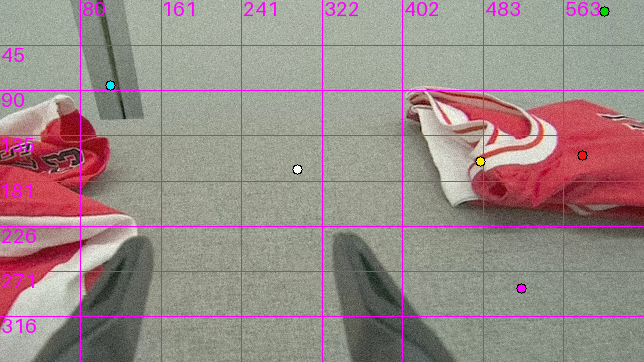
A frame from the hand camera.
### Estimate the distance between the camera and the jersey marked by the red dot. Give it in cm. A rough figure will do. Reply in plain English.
In this image, the depth of the jersey marked by the red dot is roughly 32 centimeters.

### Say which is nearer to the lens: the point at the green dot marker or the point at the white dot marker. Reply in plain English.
Of the point at the green dot marker and the point at the white dot marker, the camera is closer to the point at the white dot marker.

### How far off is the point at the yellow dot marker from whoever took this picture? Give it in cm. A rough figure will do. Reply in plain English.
From the viewpoint of this photo, the point at the yellow dot marker is 30 centimeters away.

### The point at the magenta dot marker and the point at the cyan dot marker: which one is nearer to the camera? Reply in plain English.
Of the point at the magenta dot marker and the point at the cyan dot marker, the lower depth value goes to the point at the magenta dot marker.

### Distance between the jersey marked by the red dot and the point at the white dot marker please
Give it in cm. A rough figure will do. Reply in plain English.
The Euclidean distance from the jersey marked by the red dot to the point at the white dot marker measures 18 centimeters.

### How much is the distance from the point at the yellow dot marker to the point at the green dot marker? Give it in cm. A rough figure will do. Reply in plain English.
Taking depth into account, the point at the yellow dot marker and the point at the green dot marker are 69 centimeters apart.

